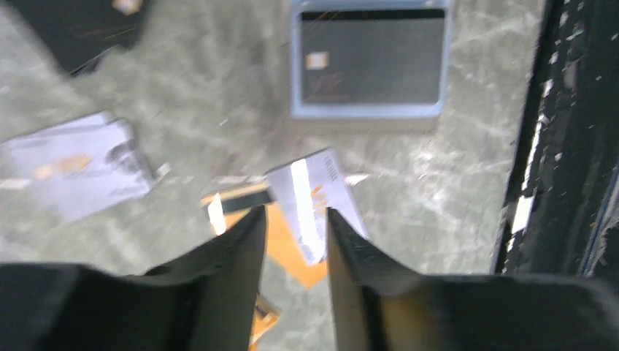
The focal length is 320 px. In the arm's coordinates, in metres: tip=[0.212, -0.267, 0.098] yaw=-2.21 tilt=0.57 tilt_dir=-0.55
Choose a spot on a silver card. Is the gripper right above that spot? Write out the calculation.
Silver card: at (314, 194)
Going straight down, the gripper lands at: (307, 165)
Offset right in the image ≈ 0.005 m
Offset up in the image ≈ -0.022 m
Image right, in the arm's axes = (cos(yaw), sin(yaw)) = (cos(-2.21), sin(-2.21)) = (-0.597, -0.803)
Image up, in the arm's axes = (-sin(yaw), cos(yaw)) = (0.803, -0.597)
Move = offset right × image right + offset up × image up = 0.005 × (-0.597, -0.803) + (-0.022) × (0.803, -0.597) = (-0.021, 0.009) m
Target = tip + move = (0.212, -0.267) + (-0.021, 0.009) = (0.191, -0.258) m
Distance to move = √((-0.021)² + 0.009²) = 0.023 m
Lined up (within 0.02 m)? 0.023 ≥ 0.02, so no
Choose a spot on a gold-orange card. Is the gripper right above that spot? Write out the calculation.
Gold-orange card: at (287, 251)
Going straight down, the gripper lands at: (307, 165)
Offset right in the image ≈ -0.016 m
Offset up in the image ≈ -0.074 m
Image right, in the arm's axes = (cos(yaw), sin(yaw)) = (cos(-2.21), sin(-2.21)) = (-0.597, -0.803)
Image up, in the arm's axes = (-sin(yaw), cos(yaw)) = (0.803, -0.597)
Move = offset right × image right + offset up × image up = -0.016 × (-0.597, -0.803) + (-0.074) × (0.803, -0.597) = (-0.050, 0.057) m
Target = tip + move = (0.212, -0.267) + (-0.050, 0.057) = (0.162, -0.210) m
Distance to move = √((-0.050)² + 0.057²) = 0.076 m
Lined up (within 0.02 m)? 0.076 ≥ 0.02, so no
